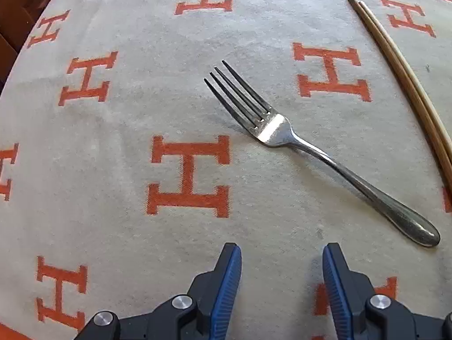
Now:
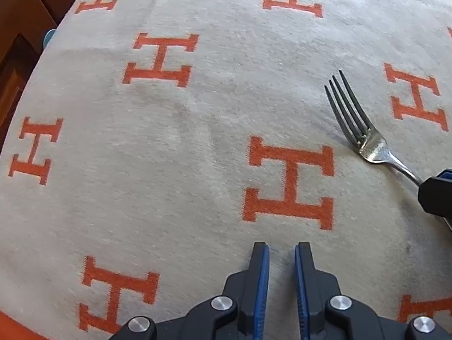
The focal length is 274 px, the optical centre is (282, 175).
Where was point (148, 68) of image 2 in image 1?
[77, 89]
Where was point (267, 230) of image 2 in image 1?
[166, 222]
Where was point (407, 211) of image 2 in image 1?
[316, 192]
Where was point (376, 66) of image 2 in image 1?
[283, 47]
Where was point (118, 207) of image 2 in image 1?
[57, 212]
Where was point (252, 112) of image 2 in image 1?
[155, 114]
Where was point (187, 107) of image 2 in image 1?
[104, 118]
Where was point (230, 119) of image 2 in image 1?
[137, 124]
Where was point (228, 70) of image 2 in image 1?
[138, 79]
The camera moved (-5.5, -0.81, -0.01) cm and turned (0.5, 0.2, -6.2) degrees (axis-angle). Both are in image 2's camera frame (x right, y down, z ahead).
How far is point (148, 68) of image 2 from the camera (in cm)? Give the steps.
Match in image 1: (77, 89)
Lens distortion: too large to triangulate
Estimated depth ≈ 14.8 cm
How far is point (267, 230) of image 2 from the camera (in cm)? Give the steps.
Match in image 1: (166, 222)
Lens distortion: too large to triangulate
Estimated depth ≈ 13.2 cm
